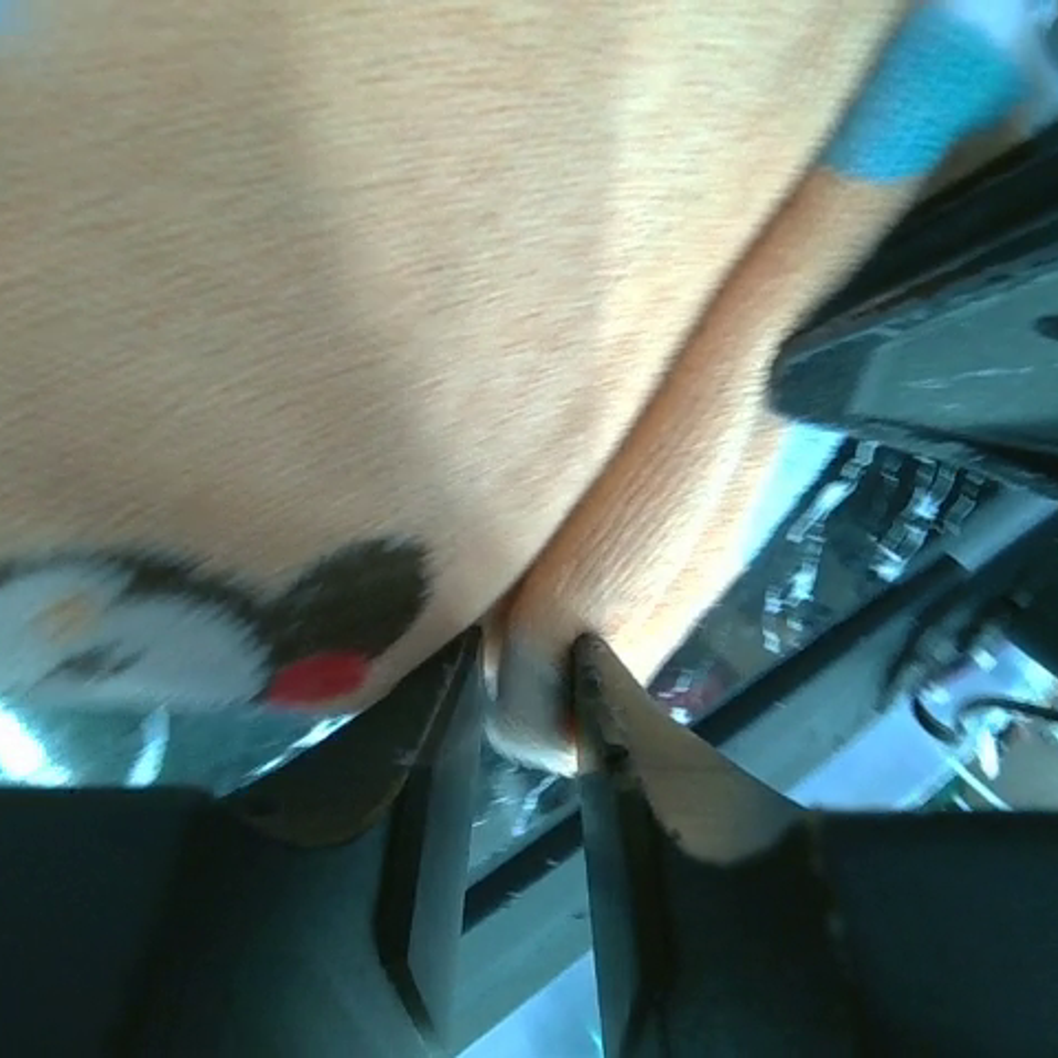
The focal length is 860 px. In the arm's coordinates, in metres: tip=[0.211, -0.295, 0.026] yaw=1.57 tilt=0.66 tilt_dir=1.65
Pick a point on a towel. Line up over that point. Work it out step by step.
Towel: at (283, 342)
Going straight down, the gripper lands at: (523, 648)
Offset right in the picture ~ -0.030 m
Offset up in the picture ~ 0.076 m
Picture right, in the arm's axes = (cos(yaw), sin(yaw)) = (cos(1.57), sin(1.57)) = (0.001, 1.000)
Picture up, in the arm's axes = (-sin(yaw), cos(yaw)) = (-1.000, 0.001)
Move = offset right * picture right + offset up * picture up = -0.030 * (0.001, 1.000) + 0.076 * (-1.000, 0.001) = (-0.076, -0.030) m
Target = tip + move = (0.211, -0.295) + (-0.076, -0.030) = (0.135, -0.325) m
Distance to move = sqrt((-0.076)**2 + (-0.030)**2) = 0.082 m
Lined up before moving (within 0.02 m)? 0.082 >= 0.02, so no
